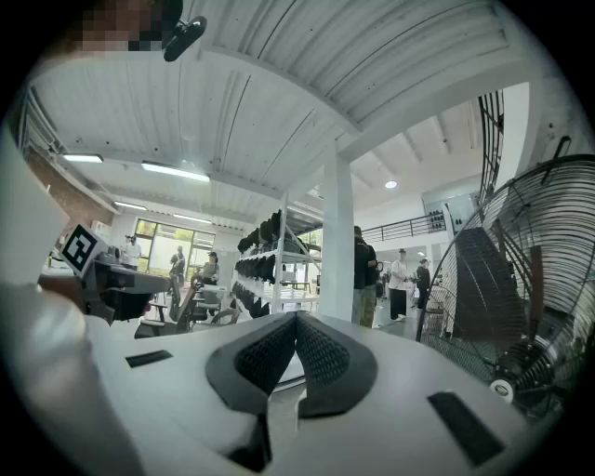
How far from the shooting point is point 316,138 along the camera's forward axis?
1.498m

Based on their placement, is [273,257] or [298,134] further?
[298,134]

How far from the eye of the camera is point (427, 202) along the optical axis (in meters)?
4.816

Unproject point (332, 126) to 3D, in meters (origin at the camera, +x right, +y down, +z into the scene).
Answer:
(0.382, -1.275, 1.319)

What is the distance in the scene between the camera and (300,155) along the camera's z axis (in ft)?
5.887

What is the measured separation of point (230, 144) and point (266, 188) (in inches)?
41.69

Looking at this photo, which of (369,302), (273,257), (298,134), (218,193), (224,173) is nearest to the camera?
(273,257)

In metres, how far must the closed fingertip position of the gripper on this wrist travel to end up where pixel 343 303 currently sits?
1.221

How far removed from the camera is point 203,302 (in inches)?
78.70

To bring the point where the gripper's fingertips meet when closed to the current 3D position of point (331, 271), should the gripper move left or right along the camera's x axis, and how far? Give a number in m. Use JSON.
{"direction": "right", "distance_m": 0.295}

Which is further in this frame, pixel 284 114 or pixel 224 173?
pixel 224 173

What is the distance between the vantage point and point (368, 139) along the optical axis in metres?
1.177

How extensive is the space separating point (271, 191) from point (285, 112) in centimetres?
152.8

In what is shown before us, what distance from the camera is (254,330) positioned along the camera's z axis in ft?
0.250

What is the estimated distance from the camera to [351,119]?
114.5 centimetres

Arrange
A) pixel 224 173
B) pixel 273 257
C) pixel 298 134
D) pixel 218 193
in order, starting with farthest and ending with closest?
1. pixel 218 193
2. pixel 224 173
3. pixel 298 134
4. pixel 273 257

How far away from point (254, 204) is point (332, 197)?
241.8 cm

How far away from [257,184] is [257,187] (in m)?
0.059

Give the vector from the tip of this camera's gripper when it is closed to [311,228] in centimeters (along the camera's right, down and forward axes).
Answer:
(17.6, -19.0, 168.2)

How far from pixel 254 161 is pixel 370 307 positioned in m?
2.754

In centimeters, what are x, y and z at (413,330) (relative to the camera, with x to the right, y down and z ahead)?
(204.5, 164.1, 180.7)

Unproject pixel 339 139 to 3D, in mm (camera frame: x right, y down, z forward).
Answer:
(490, -1185, 1434)

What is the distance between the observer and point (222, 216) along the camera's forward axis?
3.590 meters

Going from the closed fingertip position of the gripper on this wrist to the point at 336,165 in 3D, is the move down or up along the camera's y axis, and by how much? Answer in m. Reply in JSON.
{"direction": "up", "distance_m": 0.848}

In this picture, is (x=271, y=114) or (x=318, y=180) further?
(x=318, y=180)

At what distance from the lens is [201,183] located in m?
2.448

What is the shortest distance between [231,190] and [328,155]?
2.136 metres
